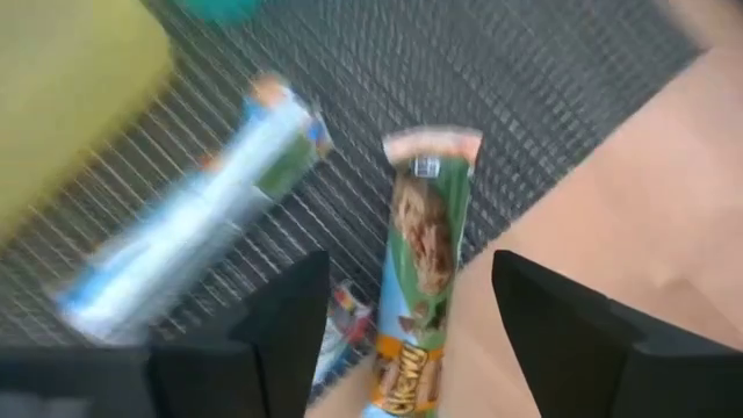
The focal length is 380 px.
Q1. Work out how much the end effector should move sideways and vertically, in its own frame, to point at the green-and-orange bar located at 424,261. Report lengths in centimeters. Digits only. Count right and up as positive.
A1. [1.2, -2.1]

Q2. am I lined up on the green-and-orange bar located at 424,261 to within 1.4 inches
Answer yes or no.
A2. yes

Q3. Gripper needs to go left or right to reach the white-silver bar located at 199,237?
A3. left

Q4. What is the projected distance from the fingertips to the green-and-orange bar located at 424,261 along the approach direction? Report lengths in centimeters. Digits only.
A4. 4.5

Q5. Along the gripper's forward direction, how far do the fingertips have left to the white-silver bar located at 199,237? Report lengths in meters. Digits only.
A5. 0.045

